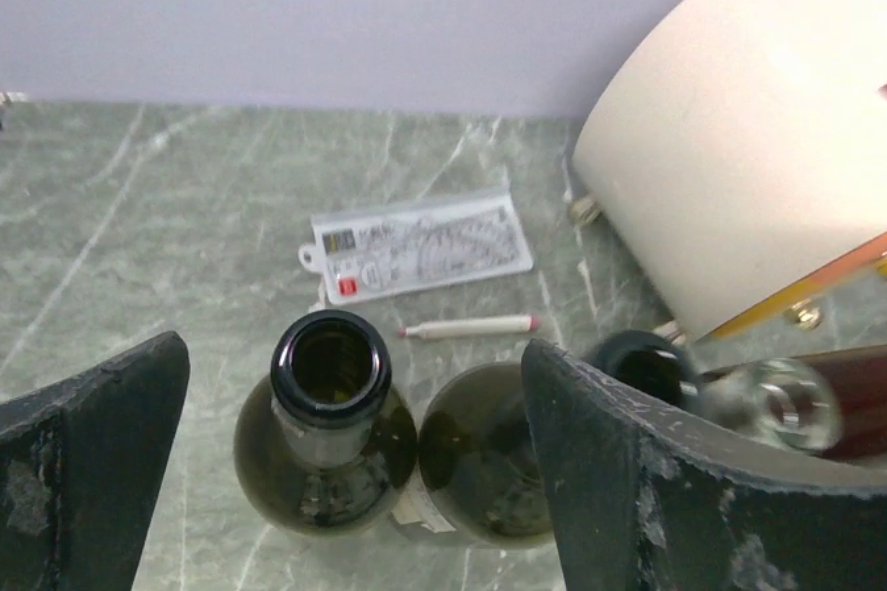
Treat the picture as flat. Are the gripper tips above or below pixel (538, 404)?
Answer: above
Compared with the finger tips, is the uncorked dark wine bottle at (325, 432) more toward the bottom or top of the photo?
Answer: bottom
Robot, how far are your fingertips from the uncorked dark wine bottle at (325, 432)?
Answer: 25 millimetres
